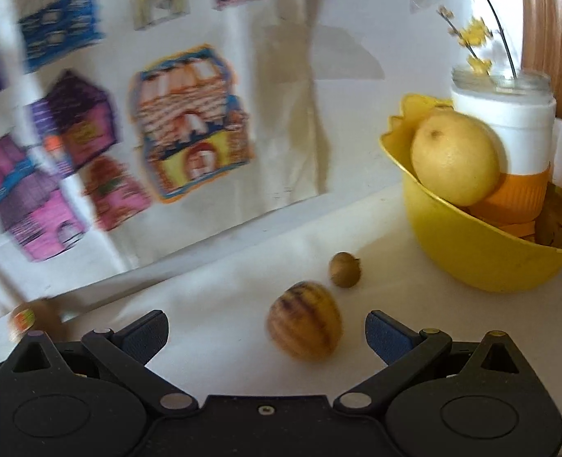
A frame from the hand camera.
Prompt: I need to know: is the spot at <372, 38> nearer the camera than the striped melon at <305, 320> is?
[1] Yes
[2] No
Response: [2] No

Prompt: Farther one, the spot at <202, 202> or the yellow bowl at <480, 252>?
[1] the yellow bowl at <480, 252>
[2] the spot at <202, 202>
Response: [2] the spot at <202, 202>

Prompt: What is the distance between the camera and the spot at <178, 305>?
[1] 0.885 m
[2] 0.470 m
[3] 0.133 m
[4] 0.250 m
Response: [4] 0.250 m

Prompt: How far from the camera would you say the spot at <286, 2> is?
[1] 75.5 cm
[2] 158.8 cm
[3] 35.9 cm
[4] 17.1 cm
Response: [4] 17.1 cm

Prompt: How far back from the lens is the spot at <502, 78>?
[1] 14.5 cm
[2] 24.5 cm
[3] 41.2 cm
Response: [1] 14.5 cm

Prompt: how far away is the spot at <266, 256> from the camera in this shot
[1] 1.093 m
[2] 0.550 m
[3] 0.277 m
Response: [3] 0.277 m

